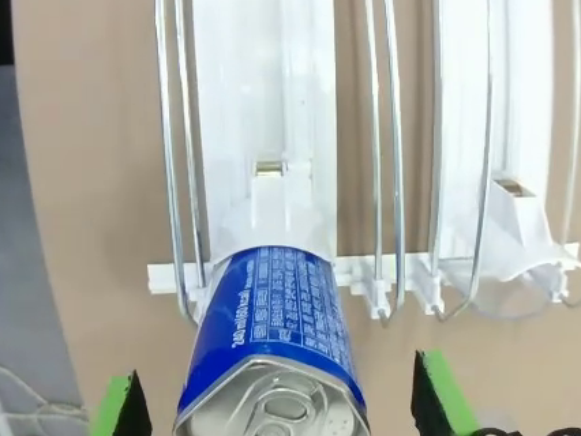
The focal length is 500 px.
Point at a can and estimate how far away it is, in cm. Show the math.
Pixel: (273, 420)
Opposite edges: (183, 392), (350, 352)
Size in pixels = √((350 - 183)² + (392 - 352)²) = 172 px
Physical size ≈ 4.4 cm
Distance from the camera = focal length × physical size / size in pixels = 500 × 4.4 / 172 = 12.8 cm
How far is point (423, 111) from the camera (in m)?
0.231
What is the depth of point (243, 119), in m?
0.230
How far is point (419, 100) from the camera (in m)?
0.229
